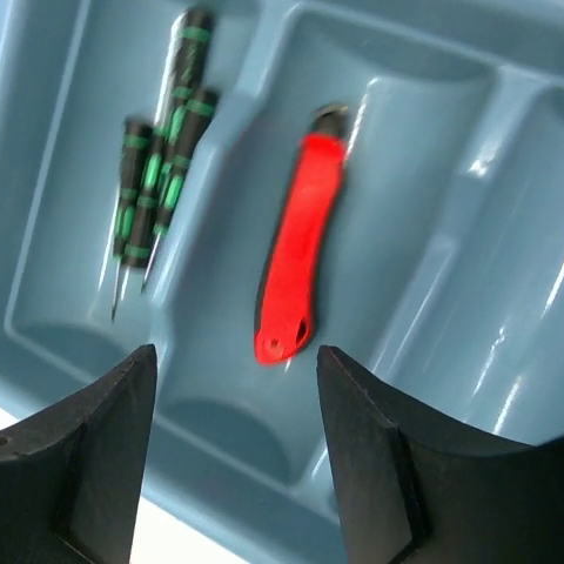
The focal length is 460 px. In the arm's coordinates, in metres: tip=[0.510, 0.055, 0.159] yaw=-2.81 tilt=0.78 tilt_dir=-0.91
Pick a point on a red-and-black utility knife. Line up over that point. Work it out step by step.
Red-and-black utility knife: at (286, 293)
Spot straight below the gripper: (306, 297)
Gap right in the image ≈ -0.013 m
Gap up in the image ≈ 0.003 m
Image right, in the arm's axes = (cos(yaw), sin(yaw)) = (cos(-2.81), sin(-2.81)) = (-0.946, -0.326)
Image up, in the arm's axes = (-sin(yaw), cos(yaw)) = (0.326, -0.946)
Move = gap right · image right + gap up · image up = -0.013 · (-0.946, -0.326) + 0.003 · (0.326, -0.946) = (0.013, 0.001) m
Target = tip + move = (0.510, 0.055) + (0.013, 0.001) = (0.523, 0.056) m
Length of the move = √(0.013² + 0.001²) = 0.013 m
Lined up to begin with (within 0.02 m)? 0.013 < 0.02, so yes
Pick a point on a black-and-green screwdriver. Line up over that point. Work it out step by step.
Black-and-green screwdriver: at (136, 138)
Spot straight below the gripper: (306, 297)
Gap right in the image ≈ -0.113 m
Gap up in the image ≈ 0.102 m
Image right, in the arm's axes = (cos(yaw), sin(yaw)) = (cos(-2.81), sin(-2.81)) = (-0.946, -0.326)
Image up, in the arm's axes = (-sin(yaw), cos(yaw)) = (0.326, -0.946)
Move = gap right · image right + gap up · image up = -0.113 · (-0.946, -0.326) + 0.102 · (0.326, -0.946) = (0.140, -0.060) m
Target = tip + move = (0.510, 0.055) + (0.140, -0.060) = (0.650, -0.005) m
Length of the move = √(0.140² + (-0.060)²) = 0.152 m
Lined up to begin with (within 0.02 m)? 0.152 ≥ 0.02, so no
